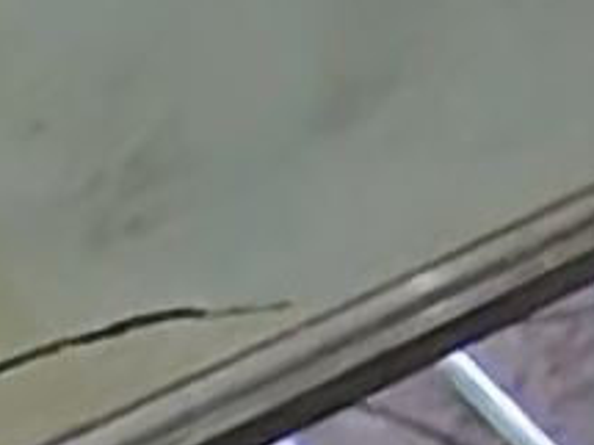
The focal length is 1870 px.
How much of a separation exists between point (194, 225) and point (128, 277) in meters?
0.02

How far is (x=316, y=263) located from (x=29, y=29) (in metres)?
0.11

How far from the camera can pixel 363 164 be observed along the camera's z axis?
42.3 centimetres

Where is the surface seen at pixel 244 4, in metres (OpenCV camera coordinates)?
(-0.010, -0.043, 0.374)

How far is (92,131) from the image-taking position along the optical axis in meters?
0.37

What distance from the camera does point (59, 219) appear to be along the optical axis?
37.4 cm

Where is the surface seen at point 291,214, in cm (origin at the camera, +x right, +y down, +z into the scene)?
(-0.1, -0.2, 42.0)

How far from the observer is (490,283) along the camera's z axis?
45.6 cm

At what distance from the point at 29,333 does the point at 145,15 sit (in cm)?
7.4

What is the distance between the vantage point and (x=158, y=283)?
40.3 centimetres

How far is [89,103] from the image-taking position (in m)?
0.36

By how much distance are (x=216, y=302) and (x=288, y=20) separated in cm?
7.0

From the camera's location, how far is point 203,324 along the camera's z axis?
41.8cm

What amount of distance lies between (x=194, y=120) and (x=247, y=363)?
2.83 inches

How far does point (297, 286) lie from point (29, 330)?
7.0 cm

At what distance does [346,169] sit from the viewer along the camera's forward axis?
422 mm

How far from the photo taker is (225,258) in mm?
416

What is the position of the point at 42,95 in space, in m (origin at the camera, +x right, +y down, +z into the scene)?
(-0.048, -0.024, 0.355)
